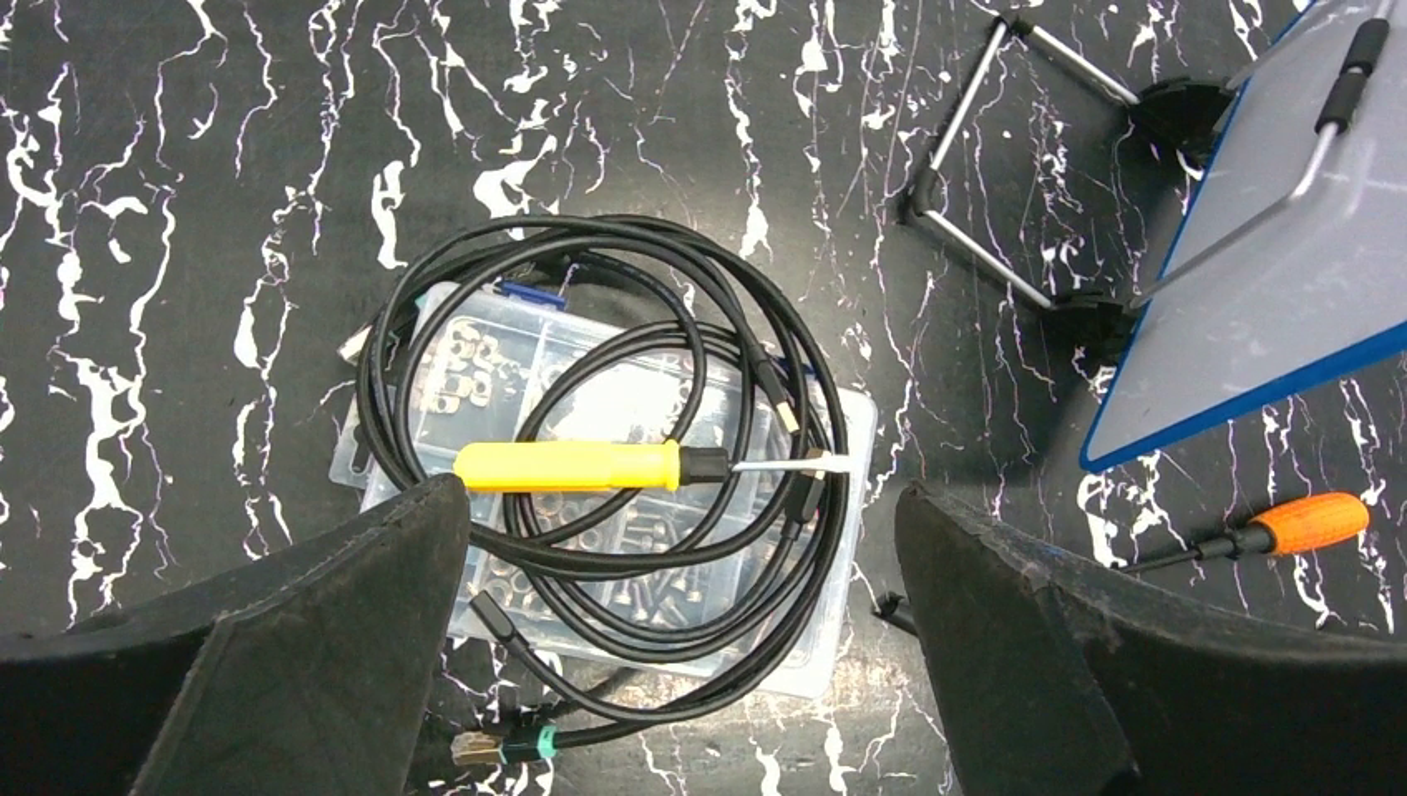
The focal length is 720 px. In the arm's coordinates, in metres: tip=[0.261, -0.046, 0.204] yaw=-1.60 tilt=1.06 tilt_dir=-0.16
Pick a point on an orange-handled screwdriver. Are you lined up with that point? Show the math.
Orange-handled screwdriver: at (1316, 521)
Going straight down, the gripper lands at: (609, 506)
Gap right in the image ≈ 0.389 m
Gap up in the image ≈ -0.005 m
Image right, in the arm's axes = (cos(yaw), sin(yaw)) = (cos(-1.60), sin(-1.60)) = (-0.029, -1.000)
Image up, in the arm's axes = (-sin(yaw), cos(yaw)) = (1.000, -0.029)
Move = gap right * image right + gap up * image up = 0.389 * (-0.029, -1.000) + (-0.005) * (1.000, -0.029) = (-0.016, -0.389) m
Target = tip + move = (0.261, -0.046) + (-0.016, -0.389) = (0.245, -0.435) m
Length of the move = sqrt((-0.016)^2 + (-0.389)^2) = 0.389 m
Lined up (within 0.02 m)? 0.389 >= 0.02, so no
